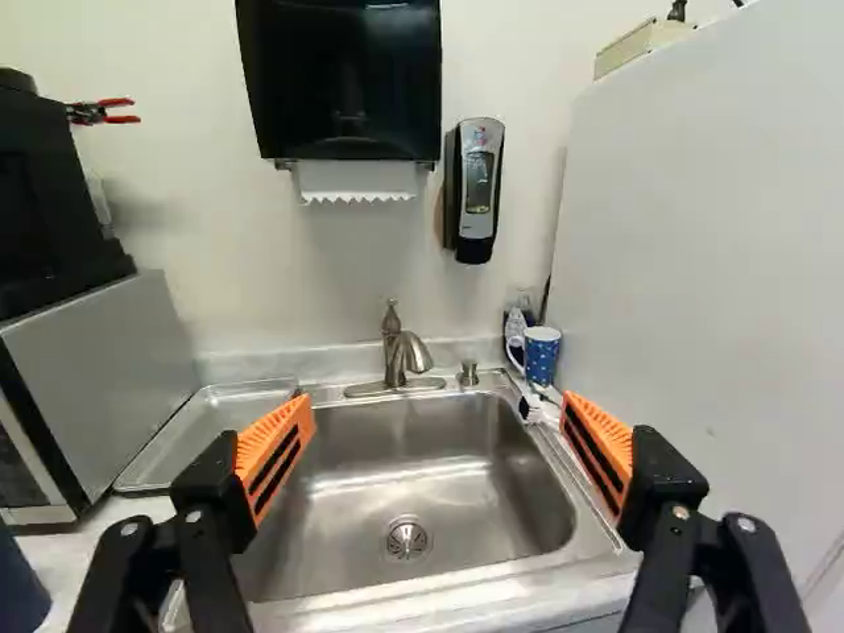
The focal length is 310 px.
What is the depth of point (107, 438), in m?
0.502
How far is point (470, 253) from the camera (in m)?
0.730
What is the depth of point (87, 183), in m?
0.550
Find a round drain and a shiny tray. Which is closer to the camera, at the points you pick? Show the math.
Round drain: at (405, 537), depth ≈ 67.8 cm
Shiny tray: at (218, 408), depth ≈ 75.0 cm
Depths: 67.8 < 75.0
Closer: round drain
